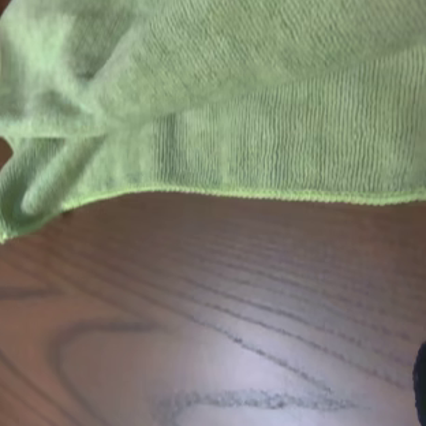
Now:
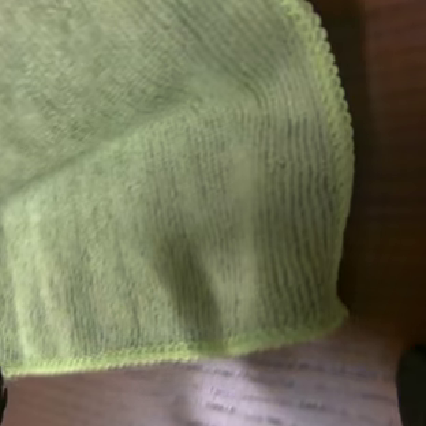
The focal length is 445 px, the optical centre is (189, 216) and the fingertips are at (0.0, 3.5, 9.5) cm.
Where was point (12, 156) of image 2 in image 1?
[279, 69]
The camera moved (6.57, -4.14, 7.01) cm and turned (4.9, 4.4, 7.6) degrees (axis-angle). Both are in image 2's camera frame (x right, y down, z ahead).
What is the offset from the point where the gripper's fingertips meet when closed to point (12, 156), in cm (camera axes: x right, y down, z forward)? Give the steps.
In image 1: (279, 69)
Lens distortion: small
Without the rotation = (279, 69) rotated by (-4.9, -4.4, -7.6) degrees = (225, 103)
Parallax in x = 225 − 12 = 213 px
Pixels from centre = 225 − 189 = 36 px
Depth = (focal length × move right − pixels from centre × move ahead) ÷ parallax = (445 × 6.57 − 36 × 7.01) ÷ 213 = (2923.65 − 252.36) ÷ 213 = 2671.29 ÷ 213 = 12.5 cm
Right of the camera = (x − centre x) × depth ÷ focal length = (12 − 189) × 12.5 ÷ 445 = -5.0 cm
Down from the camera = (y − centre y) × depth ÷ focal length = (156 − 216) × 12.5 ÷ 445 = -1.7 cm
From the fingertips = (right, down, depth) − fingertips = (-5.0, -1.7, 12.5) − (0.0, 3.5, 9.5) = (-5.0, -5.2, 3.0) cm
Would closing now pinch that exact spot? no
